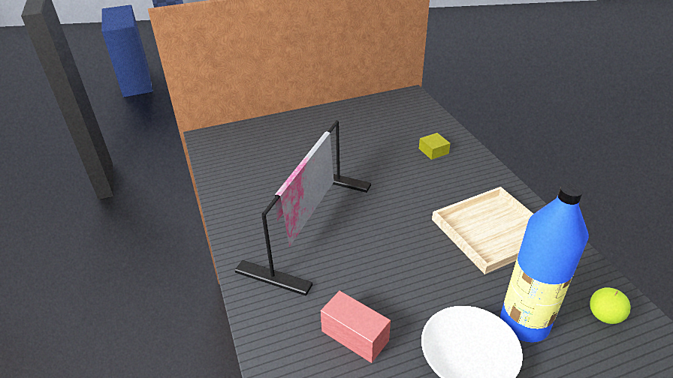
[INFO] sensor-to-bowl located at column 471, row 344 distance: 0.878 metres
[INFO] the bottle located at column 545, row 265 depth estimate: 0.767 metres
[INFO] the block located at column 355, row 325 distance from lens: 0.845 metres
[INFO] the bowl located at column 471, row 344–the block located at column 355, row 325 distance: 0.210 metres
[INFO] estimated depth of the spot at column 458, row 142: 1.375 metres
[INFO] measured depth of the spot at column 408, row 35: 1.517 metres
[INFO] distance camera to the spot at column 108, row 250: 2.012 metres
